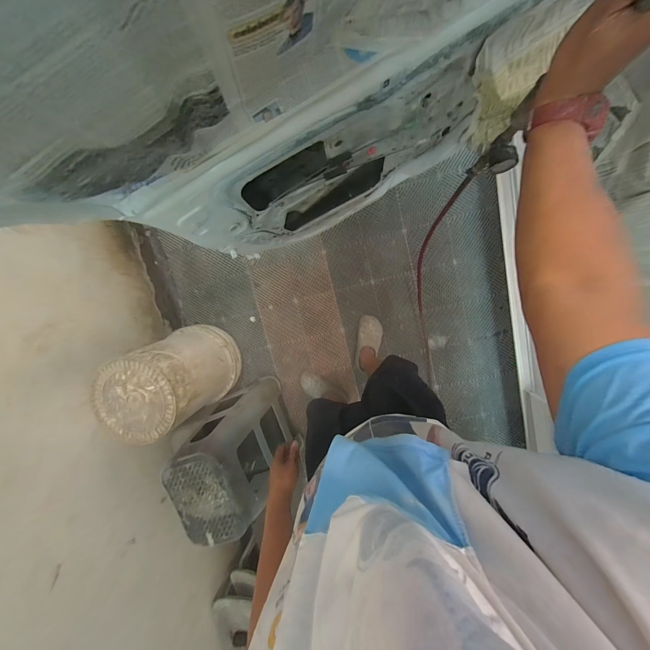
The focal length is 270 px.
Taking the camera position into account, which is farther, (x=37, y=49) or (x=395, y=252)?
(x=395, y=252)

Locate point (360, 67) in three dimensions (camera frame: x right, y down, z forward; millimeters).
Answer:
(50, -368, 391)

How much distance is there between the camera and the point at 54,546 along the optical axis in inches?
30.40

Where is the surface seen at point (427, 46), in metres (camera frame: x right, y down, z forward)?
(0.153, -0.418, 0.410)

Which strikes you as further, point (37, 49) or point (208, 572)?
point (208, 572)

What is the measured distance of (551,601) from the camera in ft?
0.504

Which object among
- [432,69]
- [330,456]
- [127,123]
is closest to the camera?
[127,123]

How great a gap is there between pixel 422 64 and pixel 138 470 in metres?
1.433

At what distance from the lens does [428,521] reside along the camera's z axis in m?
0.218

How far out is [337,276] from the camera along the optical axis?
138.6 centimetres

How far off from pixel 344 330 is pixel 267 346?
42.1cm

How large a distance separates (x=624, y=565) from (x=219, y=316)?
1.511 meters

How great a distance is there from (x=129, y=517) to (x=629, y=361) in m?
1.401

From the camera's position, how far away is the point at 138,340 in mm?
1335

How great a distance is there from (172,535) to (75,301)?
3.553 ft

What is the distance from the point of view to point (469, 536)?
0.200 metres

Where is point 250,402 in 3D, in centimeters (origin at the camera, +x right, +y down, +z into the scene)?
(-31.7, 33.0, 116.6)

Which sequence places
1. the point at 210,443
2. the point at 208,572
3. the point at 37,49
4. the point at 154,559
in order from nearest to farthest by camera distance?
1. the point at 37,49
2. the point at 210,443
3. the point at 154,559
4. the point at 208,572

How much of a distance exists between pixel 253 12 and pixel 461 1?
0.346 m

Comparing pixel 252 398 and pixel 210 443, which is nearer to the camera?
pixel 210 443

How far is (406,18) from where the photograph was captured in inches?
13.90

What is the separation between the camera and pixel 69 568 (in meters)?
0.799

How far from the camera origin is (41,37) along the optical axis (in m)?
0.157
